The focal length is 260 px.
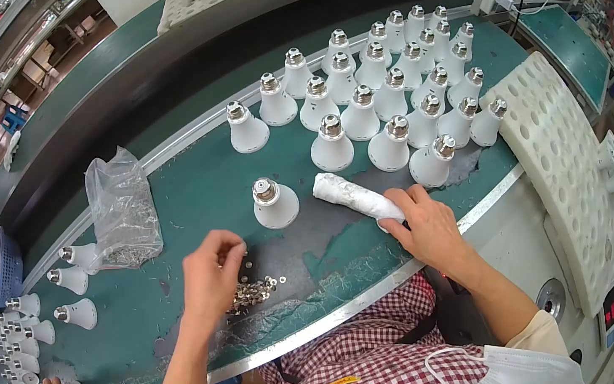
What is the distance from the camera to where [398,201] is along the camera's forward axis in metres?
0.306

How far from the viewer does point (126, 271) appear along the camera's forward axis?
1.172 ft

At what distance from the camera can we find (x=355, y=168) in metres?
0.379

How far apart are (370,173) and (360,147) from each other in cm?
4.6

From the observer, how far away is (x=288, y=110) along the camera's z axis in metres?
0.411

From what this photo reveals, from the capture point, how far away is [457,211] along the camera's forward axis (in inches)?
13.42

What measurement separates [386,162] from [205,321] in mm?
315

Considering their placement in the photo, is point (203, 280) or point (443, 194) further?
point (443, 194)

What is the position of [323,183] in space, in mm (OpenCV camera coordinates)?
(22, -11, 339)

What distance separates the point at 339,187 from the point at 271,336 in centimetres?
22.2

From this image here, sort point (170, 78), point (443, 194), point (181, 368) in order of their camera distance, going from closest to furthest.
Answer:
point (181, 368)
point (443, 194)
point (170, 78)

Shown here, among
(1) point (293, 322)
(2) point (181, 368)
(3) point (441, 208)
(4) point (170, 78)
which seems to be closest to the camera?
(2) point (181, 368)

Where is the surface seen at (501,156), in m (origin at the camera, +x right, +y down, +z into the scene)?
(0.345, -0.069, 0.360)

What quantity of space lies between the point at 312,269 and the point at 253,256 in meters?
0.086

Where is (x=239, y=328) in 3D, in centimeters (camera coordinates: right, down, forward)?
(-9.2, 19.1, 31.6)

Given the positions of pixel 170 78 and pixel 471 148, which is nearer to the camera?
pixel 471 148

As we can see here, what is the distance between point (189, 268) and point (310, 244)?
164 mm

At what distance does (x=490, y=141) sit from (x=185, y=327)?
532 mm

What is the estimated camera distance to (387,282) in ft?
1.052

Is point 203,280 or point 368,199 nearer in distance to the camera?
point 203,280

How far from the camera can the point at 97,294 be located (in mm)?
346

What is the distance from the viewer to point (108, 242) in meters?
0.348

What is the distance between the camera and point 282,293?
33.0 cm
